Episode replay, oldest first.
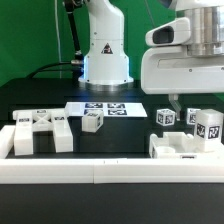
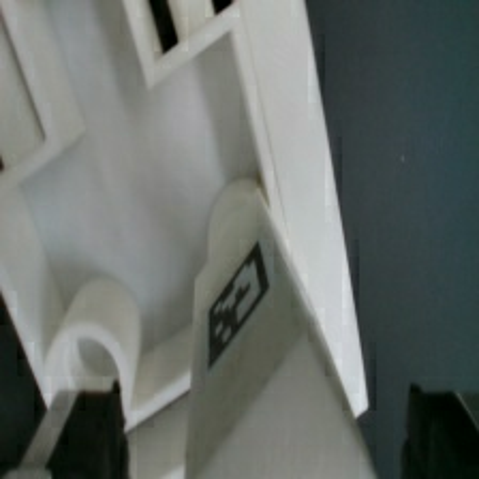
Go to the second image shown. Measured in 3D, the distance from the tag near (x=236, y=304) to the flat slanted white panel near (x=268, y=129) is 4.3 centimeters.
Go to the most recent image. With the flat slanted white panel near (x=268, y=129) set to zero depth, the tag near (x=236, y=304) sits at -2.6 centimeters.
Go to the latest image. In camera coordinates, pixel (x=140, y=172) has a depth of 14.7 centimeters.
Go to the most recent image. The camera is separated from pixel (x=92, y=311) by 13.9 centimeters.
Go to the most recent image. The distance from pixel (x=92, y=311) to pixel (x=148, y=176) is 3.9 centimeters.
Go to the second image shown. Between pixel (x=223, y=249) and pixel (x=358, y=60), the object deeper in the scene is pixel (x=358, y=60).
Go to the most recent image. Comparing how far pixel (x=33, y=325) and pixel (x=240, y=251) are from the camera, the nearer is pixel (x=240, y=251).
